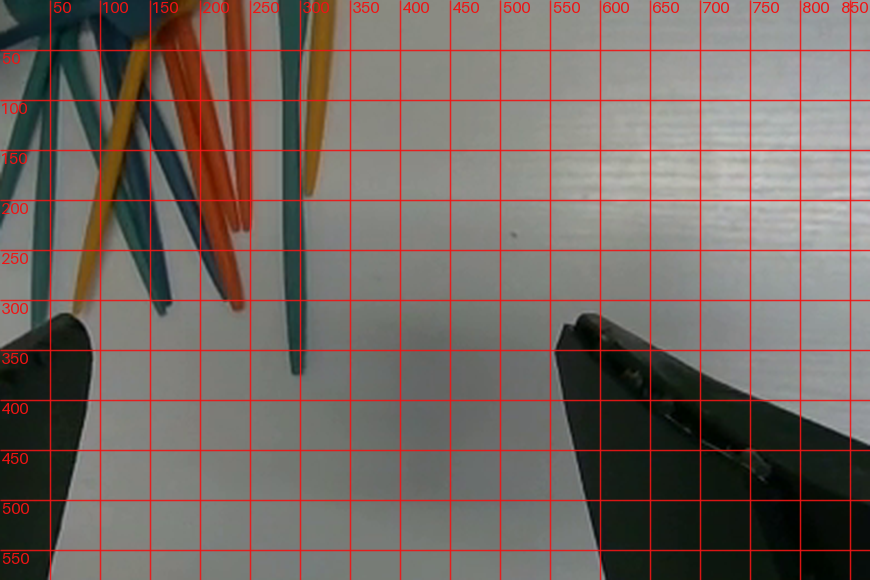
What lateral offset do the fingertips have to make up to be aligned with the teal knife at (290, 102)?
0.015 m left

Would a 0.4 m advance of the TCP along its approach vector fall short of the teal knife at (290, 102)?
No

